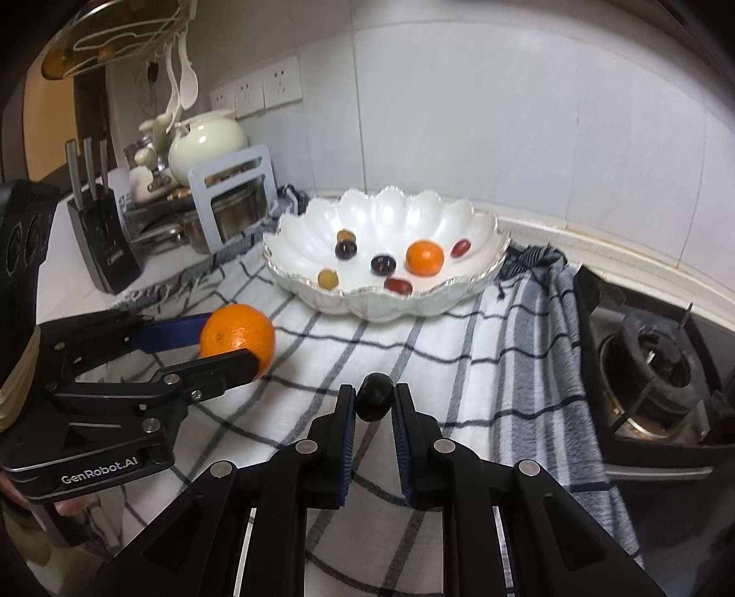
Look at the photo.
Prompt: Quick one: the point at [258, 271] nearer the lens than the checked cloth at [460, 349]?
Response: no

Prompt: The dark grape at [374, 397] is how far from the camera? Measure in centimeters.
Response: 11.4

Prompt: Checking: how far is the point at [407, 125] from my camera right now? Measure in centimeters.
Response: 35.5

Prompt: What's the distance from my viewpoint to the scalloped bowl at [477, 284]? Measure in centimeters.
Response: 23.7

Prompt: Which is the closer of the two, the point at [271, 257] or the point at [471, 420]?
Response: point at [471, 420]

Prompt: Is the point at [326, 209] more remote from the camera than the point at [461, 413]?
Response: yes

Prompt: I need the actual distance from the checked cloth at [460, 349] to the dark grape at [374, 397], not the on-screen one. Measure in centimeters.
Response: 14.9

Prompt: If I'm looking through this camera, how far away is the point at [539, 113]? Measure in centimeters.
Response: 26.2

